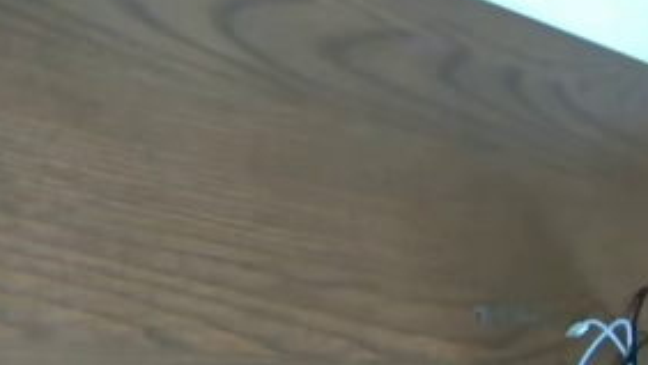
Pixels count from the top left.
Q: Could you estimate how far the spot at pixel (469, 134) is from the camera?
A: 71.8 cm
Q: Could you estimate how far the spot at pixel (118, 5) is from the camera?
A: 50.6 cm
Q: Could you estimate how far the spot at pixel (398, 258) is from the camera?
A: 62.8 cm
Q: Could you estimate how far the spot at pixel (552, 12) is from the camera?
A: 81.6 cm
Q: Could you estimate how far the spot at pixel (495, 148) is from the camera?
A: 73.7 cm
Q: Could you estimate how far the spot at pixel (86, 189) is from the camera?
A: 46.2 cm
